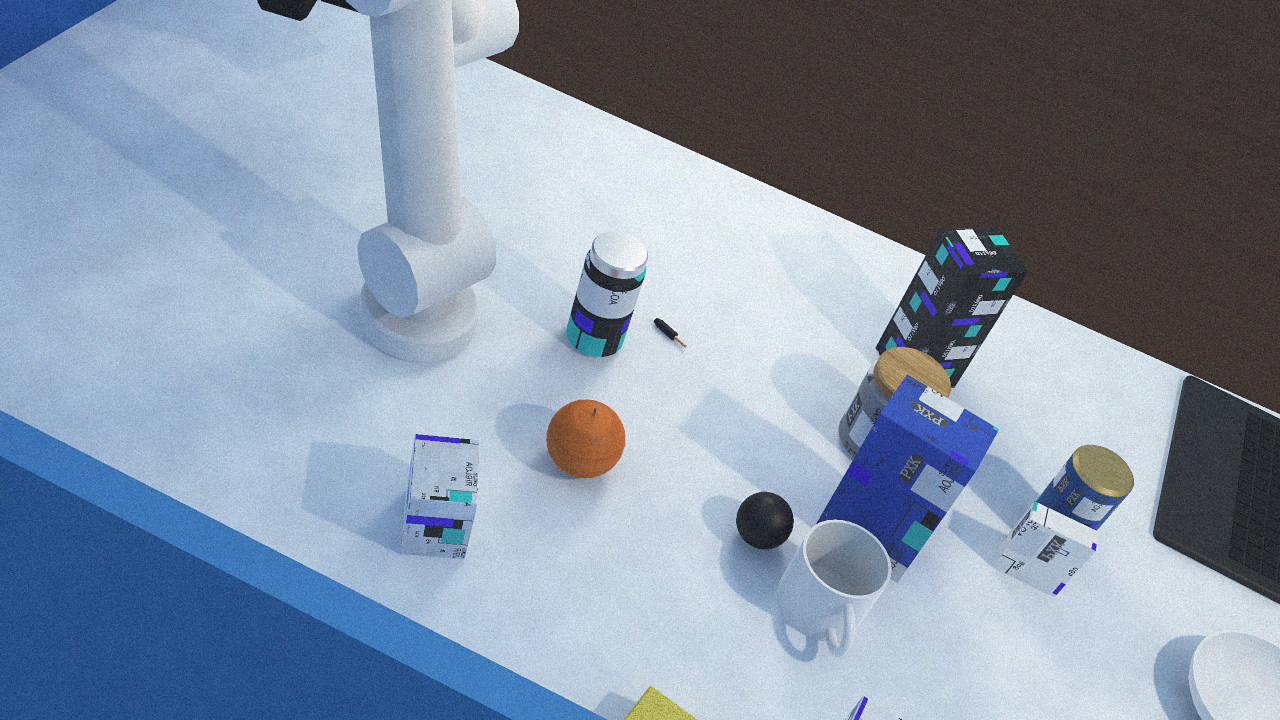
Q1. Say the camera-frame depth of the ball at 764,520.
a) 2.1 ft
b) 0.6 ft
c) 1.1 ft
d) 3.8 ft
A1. d)

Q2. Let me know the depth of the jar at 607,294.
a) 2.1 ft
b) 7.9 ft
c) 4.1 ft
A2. c)

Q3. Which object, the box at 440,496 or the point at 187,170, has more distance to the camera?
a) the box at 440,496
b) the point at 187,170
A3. b)

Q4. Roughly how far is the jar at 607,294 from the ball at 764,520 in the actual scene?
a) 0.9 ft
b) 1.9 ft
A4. a)

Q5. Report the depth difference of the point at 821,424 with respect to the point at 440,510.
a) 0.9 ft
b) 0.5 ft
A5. a)

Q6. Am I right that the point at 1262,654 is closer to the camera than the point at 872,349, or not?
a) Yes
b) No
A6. a)

